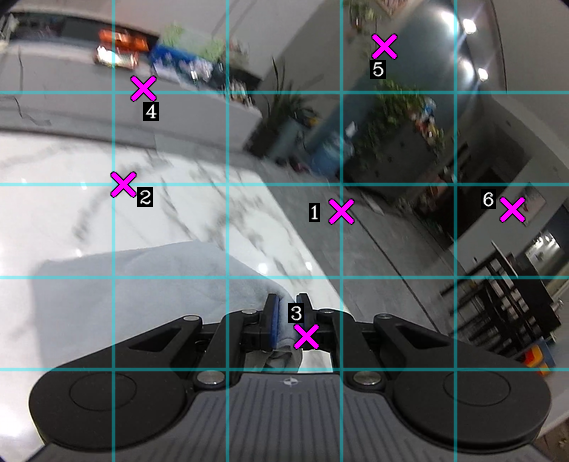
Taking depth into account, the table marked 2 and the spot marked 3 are 1.2 feet apart.
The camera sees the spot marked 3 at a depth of 0.3 feet.
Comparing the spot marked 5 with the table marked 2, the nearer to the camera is the table marked 2.
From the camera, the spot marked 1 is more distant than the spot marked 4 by 3.2 feet.
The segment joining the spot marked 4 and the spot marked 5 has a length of 6.0 feet.
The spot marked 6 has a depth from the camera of 9.5 feet.
